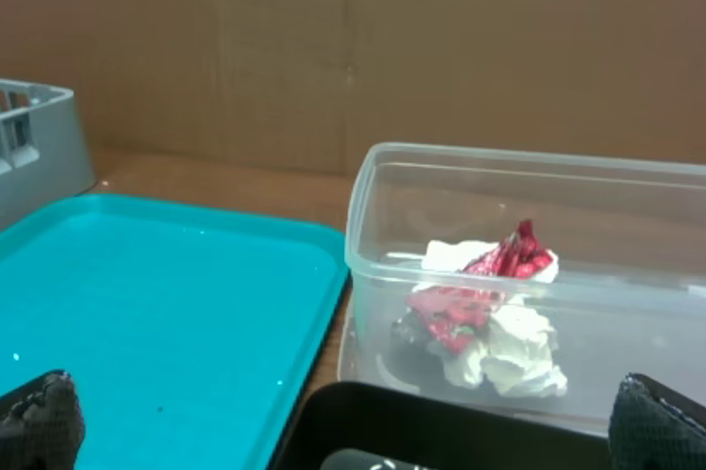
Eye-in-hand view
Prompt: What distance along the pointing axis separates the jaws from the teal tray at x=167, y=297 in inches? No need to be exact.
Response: 11 inches.

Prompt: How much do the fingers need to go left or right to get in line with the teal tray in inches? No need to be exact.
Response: 5 inches left.

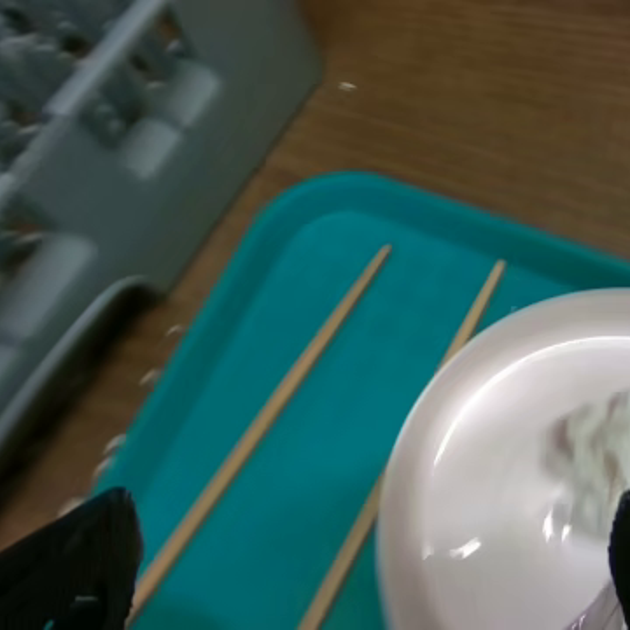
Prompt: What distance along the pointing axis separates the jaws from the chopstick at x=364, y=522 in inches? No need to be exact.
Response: 4 inches.

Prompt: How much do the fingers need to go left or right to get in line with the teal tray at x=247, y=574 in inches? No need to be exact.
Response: 2 inches left.

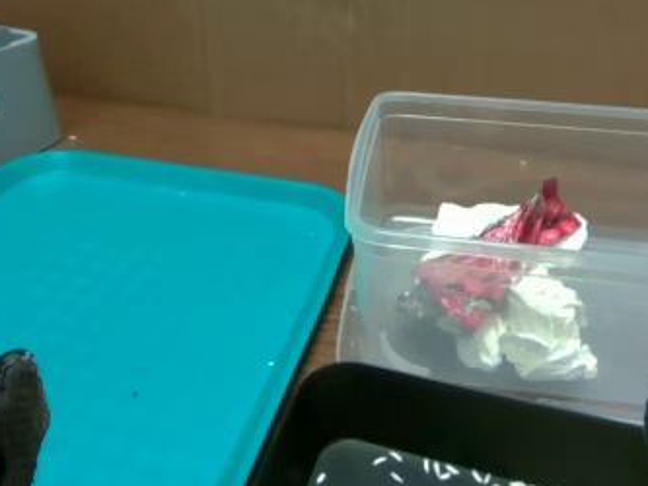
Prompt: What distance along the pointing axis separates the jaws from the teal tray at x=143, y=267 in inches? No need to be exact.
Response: 11 inches.

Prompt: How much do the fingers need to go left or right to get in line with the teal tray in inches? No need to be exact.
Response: 5 inches left.

